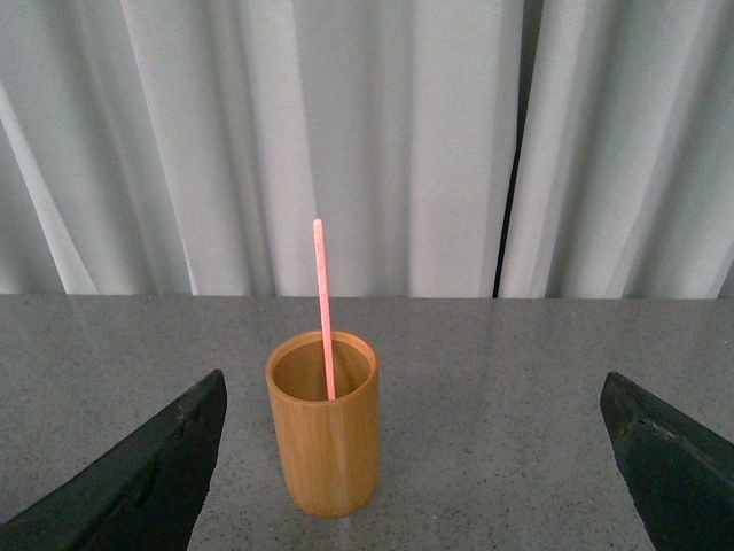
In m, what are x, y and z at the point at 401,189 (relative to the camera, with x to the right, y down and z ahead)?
(0.045, -0.121, 0.605)

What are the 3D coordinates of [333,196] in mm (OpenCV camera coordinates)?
(-43, -106, 576)

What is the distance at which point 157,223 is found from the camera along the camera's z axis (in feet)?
2.185

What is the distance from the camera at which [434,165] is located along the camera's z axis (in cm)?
55.4

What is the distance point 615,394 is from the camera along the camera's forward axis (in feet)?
0.312

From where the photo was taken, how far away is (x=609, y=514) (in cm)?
35.9

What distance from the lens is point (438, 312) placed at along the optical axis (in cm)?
61.6

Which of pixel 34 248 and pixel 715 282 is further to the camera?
pixel 34 248

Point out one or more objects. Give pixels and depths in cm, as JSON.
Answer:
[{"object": "holder", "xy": [323, 431], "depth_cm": 30.8}, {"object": "chopstick", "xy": [323, 303], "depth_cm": 34.8}]

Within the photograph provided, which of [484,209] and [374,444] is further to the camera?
[484,209]

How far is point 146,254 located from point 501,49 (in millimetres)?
564

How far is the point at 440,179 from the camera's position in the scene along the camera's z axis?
22.15 inches

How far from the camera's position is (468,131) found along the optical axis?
20.77 inches

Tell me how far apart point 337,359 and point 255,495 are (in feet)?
0.450

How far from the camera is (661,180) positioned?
0.559 metres

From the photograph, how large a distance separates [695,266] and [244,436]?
61.9 centimetres

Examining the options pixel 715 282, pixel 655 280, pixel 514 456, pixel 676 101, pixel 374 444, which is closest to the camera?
pixel 374 444
